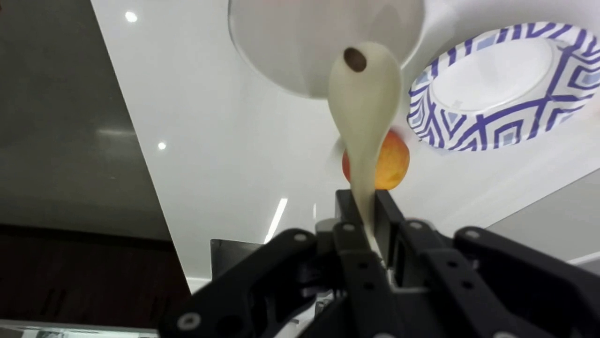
| range to the pale cream spoon seen at (361, 127) | 6.8 inches |
| the red-and-orange round fruit seen at (395, 161) range from camera | 14.8 inches |
| point (529, 203) to the shallow white bowl seen at (497, 75) depth separation | 9.1 inches |
| closer: point (410, 171) or point (288, 35) | Point (288, 35) |
| distance from camera to point (305, 267) | 4.6 inches |
| point (170, 38) z-depth | 11.9 inches |
| point (422, 103) range from camera | 13.0 inches |
